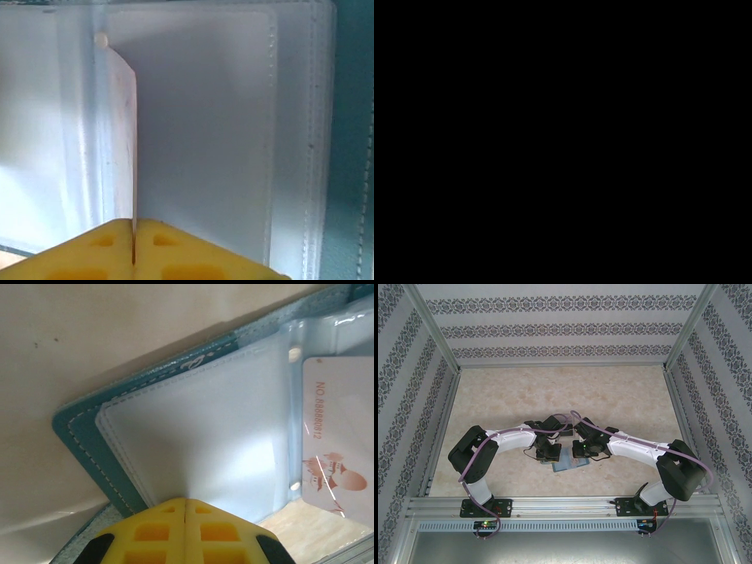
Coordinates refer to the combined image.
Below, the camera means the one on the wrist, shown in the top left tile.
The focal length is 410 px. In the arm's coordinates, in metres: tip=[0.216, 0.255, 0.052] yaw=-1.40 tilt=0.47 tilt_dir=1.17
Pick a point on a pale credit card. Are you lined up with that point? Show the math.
Pale credit card: pixel (125, 129)
Going straight down, the gripper lands at: (187, 169)
Offset right in the picture ≈ -0.020 m
Offset up in the picture ≈ 0.013 m
Picture right, in the arm's axes = (cos(yaw), sin(yaw)) = (cos(-1.40), sin(-1.40)) = (0.170, -0.985)
Picture up, in the arm's axes = (-sin(yaw), cos(yaw)) = (0.985, 0.170)
Move = offset right × picture right + offset up × picture up = -0.020 × (0.170, -0.985) + 0.013 × (0.985, 0.170) = (0.009, 0.022) m
Target = tip + move = (0.216, 0.255) + (0.009, 0.022) = (0.225, 0.277) m
Distance to move = √(0.009² + 0.022²) = 0.024 m
Lined up (within 0.02 m)? 0.024 ≥ 0.02, so no
